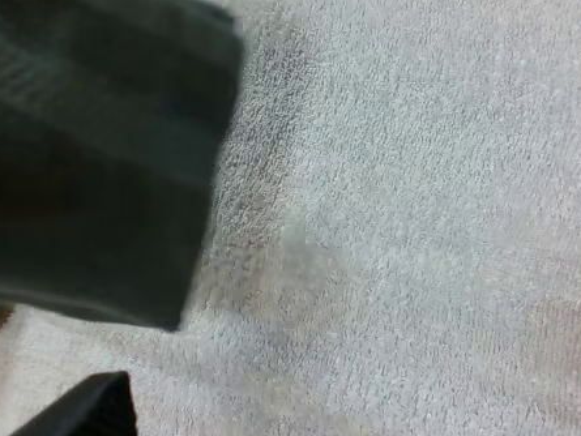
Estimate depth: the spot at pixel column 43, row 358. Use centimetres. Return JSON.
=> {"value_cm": 48.0}
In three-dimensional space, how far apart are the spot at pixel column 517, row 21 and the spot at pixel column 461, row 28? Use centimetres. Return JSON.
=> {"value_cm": 2.8}
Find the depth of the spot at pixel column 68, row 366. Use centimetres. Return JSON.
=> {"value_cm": 46.9}
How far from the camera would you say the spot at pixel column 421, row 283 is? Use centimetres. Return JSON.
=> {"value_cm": 37.1}
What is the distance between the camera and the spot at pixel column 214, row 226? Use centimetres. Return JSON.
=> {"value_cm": 44.1}
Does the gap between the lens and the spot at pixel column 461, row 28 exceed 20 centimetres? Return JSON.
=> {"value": true}
